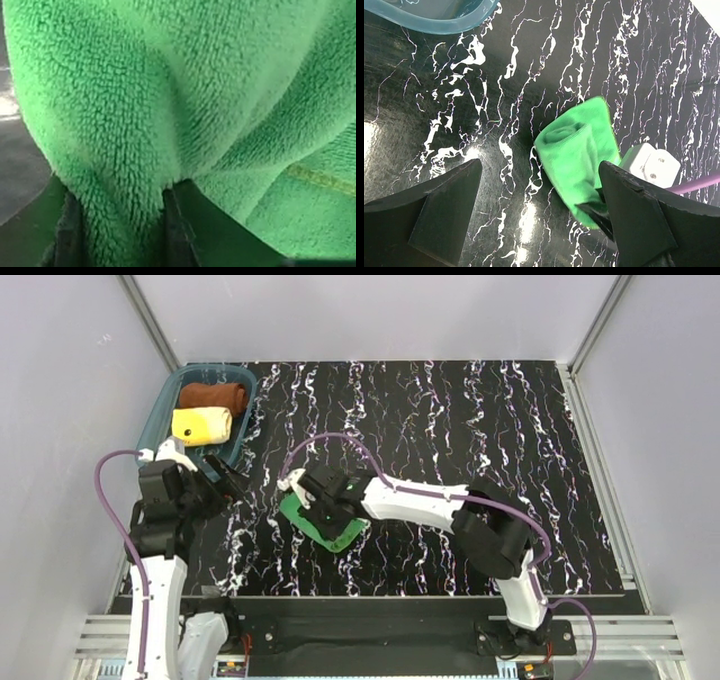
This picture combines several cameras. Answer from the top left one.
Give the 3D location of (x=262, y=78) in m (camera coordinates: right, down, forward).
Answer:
(0.018, -0.012, 0.116)

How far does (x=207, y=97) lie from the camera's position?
111mm

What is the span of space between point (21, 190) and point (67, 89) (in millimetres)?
103

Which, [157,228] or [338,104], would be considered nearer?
[157,228]

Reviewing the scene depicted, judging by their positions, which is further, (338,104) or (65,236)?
(338,104)

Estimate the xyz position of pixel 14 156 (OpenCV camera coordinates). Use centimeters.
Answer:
(-5.8, 0.8, 18.7)

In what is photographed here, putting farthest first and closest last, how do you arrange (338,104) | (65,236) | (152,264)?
1. (338,104)
2. (152,264)
3. (65,236)

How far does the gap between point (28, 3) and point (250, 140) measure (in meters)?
0.060

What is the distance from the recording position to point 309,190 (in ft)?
0.577

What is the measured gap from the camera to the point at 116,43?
0.101m

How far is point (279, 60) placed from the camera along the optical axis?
11.6 centimetres

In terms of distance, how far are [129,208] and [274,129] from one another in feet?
0.144

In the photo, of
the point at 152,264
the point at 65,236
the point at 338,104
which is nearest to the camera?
the point at 65,236

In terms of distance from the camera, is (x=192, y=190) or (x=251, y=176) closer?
(x=192, y=190)

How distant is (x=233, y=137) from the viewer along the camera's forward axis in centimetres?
12.0

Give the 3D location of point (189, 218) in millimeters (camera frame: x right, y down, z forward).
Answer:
(2, 15, 97)

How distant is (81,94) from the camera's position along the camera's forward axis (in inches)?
3.94

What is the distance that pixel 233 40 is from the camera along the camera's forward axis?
10.9cm

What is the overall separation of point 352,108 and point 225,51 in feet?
0.138

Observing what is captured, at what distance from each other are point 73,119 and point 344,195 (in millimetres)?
106

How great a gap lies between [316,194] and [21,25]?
0.368 feet

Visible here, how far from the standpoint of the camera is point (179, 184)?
4.55 inches

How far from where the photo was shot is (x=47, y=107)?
0.336ft
